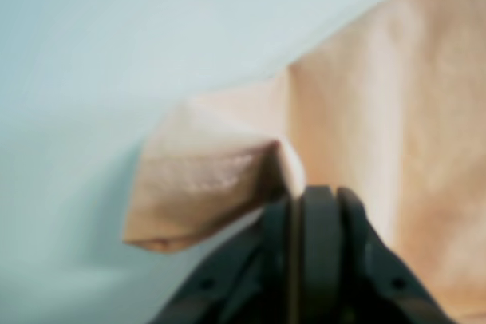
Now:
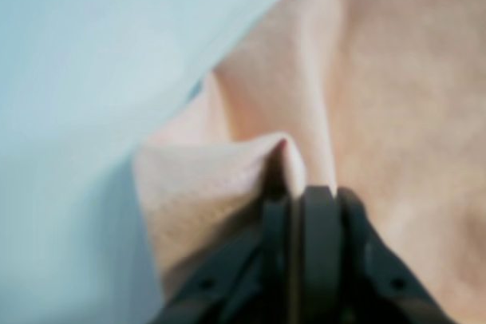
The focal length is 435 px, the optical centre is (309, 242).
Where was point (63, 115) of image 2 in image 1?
[150, 112]
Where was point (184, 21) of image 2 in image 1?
[265, 22]
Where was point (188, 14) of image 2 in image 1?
[269, 15]
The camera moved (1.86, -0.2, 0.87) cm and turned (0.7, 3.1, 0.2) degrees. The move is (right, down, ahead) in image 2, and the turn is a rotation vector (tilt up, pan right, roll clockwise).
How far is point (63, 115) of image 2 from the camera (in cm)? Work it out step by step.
Match in image 1: (150, 112)
Lens distortion: small
Without the rotation = (150, 112) rotated by (-0.7, -3.1, -0.2) degrees = (123, 116)
Disparity in x = 123 - 63 = 60 px
Pixels from centre = 123 - 309 = -186 px
Depth = (focal length · move right - pixels from centre · move ahead) / disparity = (435 · 1.86 - (-186) · 0.87) / 60 = (809.1 - (-161.82)) / 60 = 970.92 / 60 = 16.2 cm
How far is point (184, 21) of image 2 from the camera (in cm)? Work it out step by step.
Match in image 1: (265, 22)
Lens distortion: small
Without the rotation = (265, 22) rotated by (-0.7, -3.1, -0.2) degrees = (241, 27)
Disparity in x = 241 - 184 = 57 px
Pixels from centre = 241 - 309 = -68 px
Depth = (focal length · move right - pixels from centre · move ahead) / disparity = (435 · 1.86 - (-68) · 0.87) / 57 = (809.1 - (-59.16)) / 57 = 868.26 / 57 = 15.2 cm
